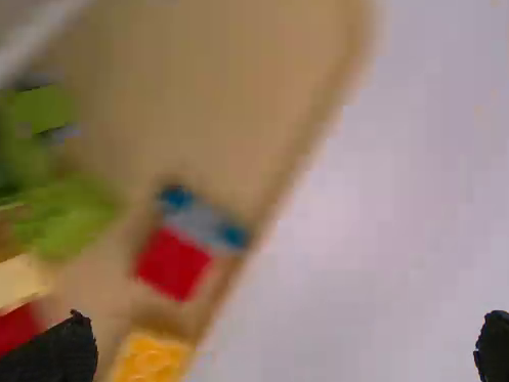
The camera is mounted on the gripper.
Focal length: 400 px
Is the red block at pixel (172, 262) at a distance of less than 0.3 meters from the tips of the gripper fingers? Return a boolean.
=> True
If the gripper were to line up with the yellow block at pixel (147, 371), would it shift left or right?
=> Left.
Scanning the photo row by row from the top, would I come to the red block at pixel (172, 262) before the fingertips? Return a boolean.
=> True.
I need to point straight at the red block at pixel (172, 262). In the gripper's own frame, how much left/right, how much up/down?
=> Left: 60 millimeters; down: 53 millimeters.
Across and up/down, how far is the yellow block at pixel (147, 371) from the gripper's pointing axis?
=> Left: 82 millimeters; down: 124 millimeters.
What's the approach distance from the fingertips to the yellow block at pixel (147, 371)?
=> 92 millimeters.
